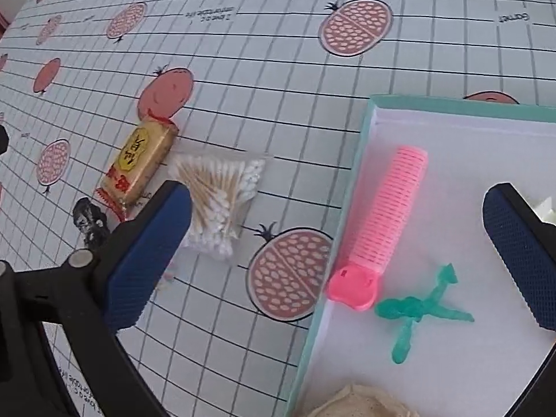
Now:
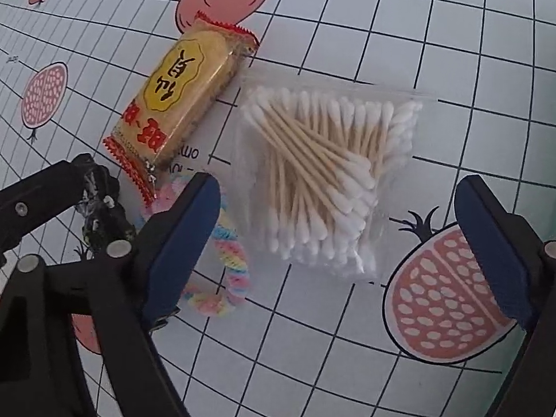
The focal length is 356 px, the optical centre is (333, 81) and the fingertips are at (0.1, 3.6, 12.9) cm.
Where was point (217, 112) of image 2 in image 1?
[160, 170]
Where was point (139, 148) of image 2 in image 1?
[116, 192]
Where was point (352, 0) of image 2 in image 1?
[237, 96]
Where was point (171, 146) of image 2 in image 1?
[135, 190]
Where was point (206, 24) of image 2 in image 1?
[150, 118]
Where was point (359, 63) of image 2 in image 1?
[237, 138]
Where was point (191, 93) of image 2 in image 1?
[143, 159]
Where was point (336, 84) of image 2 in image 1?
[220, 151]
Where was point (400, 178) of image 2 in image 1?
[253, 205]
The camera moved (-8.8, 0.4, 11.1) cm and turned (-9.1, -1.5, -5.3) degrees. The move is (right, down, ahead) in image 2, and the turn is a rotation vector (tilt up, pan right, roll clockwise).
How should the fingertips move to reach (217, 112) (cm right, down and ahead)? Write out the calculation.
Match in image 1: (160, 170)
Lens distortion: too large to triangulate
Depth ≈ 18.8 cm
Right of the camera ≈ -6.4 cm
Down from the camera ≈ 1.7 cm
Offset = (right, down, depth) − fingertips = (-6.4, 1.7, 18.8) − (0.1, 3.6, 12.9) = (-6.5, -1.9, 5.9) cm
Between the fingers? no
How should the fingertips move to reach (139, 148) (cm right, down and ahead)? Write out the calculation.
Match in image 1: (116, 192)
Lens distortion: too large to triangulate
Depth ≈ 16.7 cm
Right of the camera ≈ -10.4 cm
Down from the camera ≈ 3.6 cm
Offset = (right, down, depth) − fingertips = (-10.4, 3.6, 16.7) − (0.1, 3.6, 12.9) = (-10.5, 0.0, 3.8) cm
Between the fingers? no
